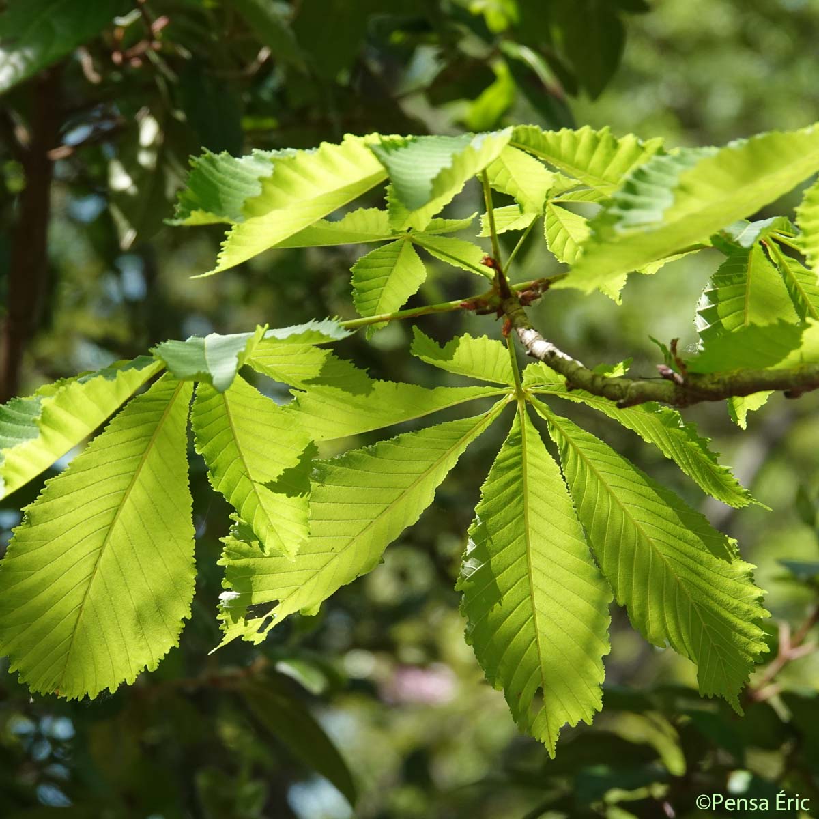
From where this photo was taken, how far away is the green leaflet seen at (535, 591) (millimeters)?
approx. 605 millimeters
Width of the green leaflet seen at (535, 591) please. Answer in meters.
approx. 0.062 meters
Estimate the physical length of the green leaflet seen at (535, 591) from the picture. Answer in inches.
approx. 5.9 inches
